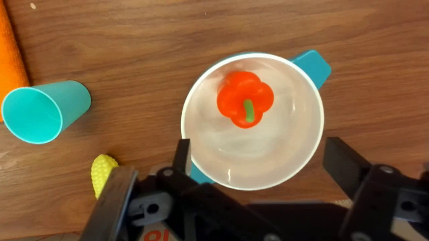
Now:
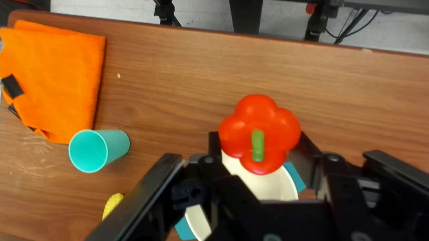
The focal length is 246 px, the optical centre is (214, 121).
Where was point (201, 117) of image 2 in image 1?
[167, 29]
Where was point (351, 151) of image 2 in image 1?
[359, 14]
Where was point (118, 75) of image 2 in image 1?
[33, 6]
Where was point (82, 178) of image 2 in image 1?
[50, 153]
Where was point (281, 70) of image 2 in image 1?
out of view
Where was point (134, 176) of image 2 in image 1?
[112, 130]
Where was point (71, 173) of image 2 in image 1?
[34, 153]
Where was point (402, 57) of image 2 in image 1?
out of view
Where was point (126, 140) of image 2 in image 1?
[82, 90]
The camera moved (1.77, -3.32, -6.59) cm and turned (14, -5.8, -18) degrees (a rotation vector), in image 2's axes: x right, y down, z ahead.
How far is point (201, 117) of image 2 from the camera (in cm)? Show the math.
Same point in image 1: (167, 29)
Lens distortion: small
Corrected for the turn = (167, 29) rotated by (-14, 5.8, 18) degrees = (214, 87)
Disparity in y = 87 - 117 = -30 px
Pixels from centre = 87 - 121 = -34 px
Depth = (focal length · move down - pixels from centre · move ahead) / disparity = (246 · (-3.32) - (-34) · (-6.59)) / (-30) = (-816.72 - 224.06) / (-30) = -1040.78 / (-30) = 34.7 cm
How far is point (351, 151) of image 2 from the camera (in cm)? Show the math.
Same point in image 1: (359, 14)
Lens distortion: small
Corrected for the turn = (359, 14) rotated by (-14, 5.8, 18) degrees = (404, 127)
Disparity in x = 404 - 351 = 53 px
Pixels from centre = 404 - 214 = 190 px
Depth = (focal length · move right - pixels from centre · move ahead) / disparity = (246 · 1.77 - 190 · (-6.59)) / 53 = (435.42 - (-1252.1)) / 53 = 1687.52 / 53 = 31.8 cm
